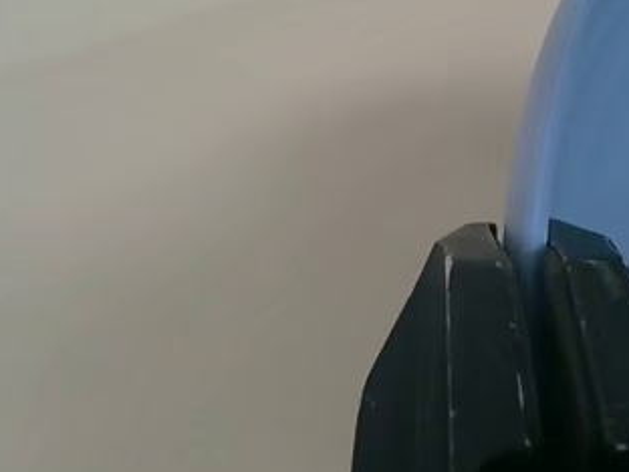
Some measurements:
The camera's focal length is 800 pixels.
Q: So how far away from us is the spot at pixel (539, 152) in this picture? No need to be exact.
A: 9 cm.
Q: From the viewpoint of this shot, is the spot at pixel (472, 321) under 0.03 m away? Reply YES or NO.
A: NO.
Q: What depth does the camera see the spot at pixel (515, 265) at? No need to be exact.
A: 8 cm.
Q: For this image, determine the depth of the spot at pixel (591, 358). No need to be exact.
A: 7 cm.
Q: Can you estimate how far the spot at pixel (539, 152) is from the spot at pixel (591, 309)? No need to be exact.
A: 2 cm.
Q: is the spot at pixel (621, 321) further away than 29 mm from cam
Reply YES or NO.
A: YES.
